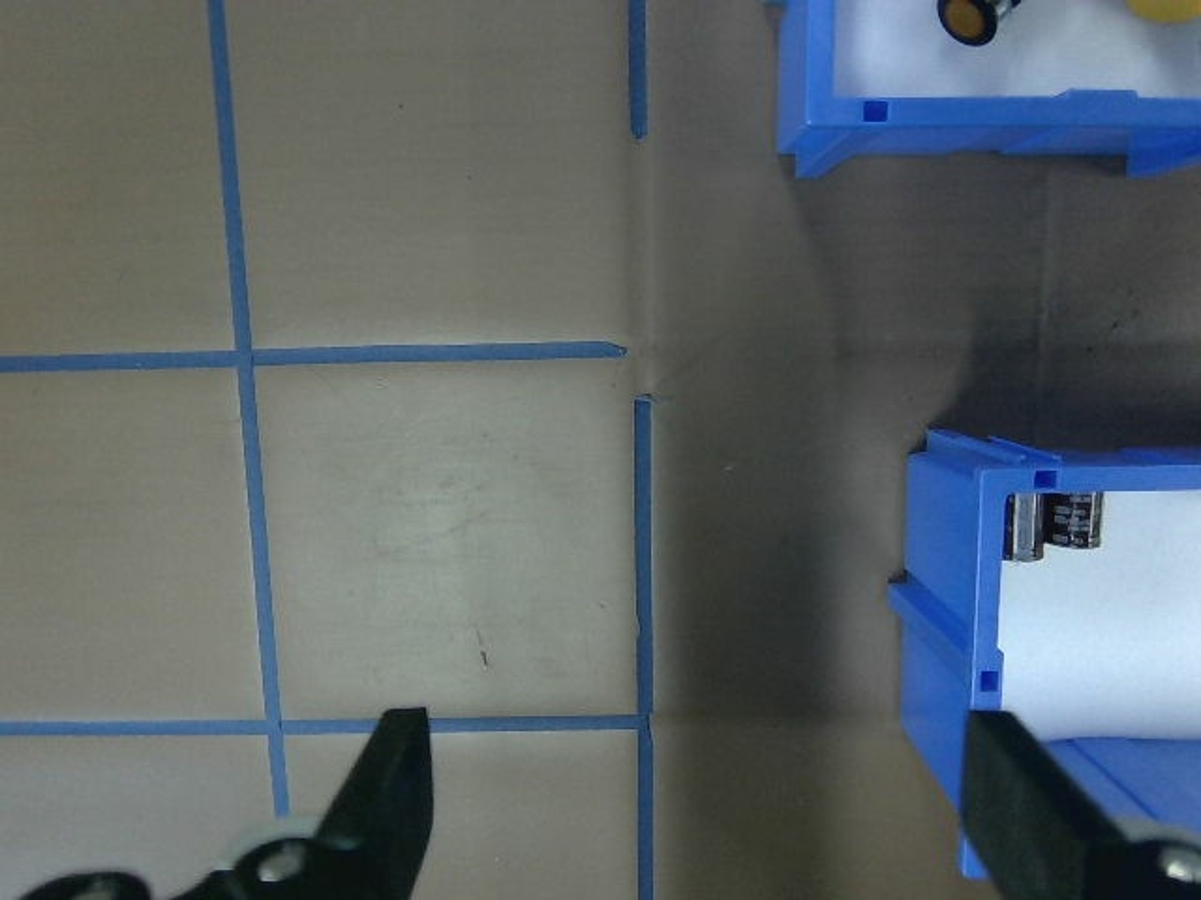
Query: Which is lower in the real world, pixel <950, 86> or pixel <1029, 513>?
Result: Pixel <950, 86>
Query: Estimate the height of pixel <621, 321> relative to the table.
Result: 0.0 in
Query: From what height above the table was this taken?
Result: 20.6 in
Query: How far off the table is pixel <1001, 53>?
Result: 0.6 in
